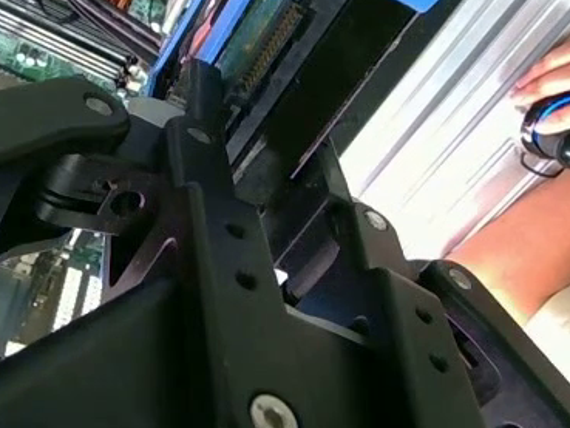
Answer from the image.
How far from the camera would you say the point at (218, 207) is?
9.5 cm.

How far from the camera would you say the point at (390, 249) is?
12.1 cm.

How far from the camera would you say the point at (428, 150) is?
52.5 cm.

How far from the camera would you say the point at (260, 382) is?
6.9 cm.

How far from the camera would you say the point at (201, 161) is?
10.7 cm.

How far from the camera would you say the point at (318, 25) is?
12.5 cm.

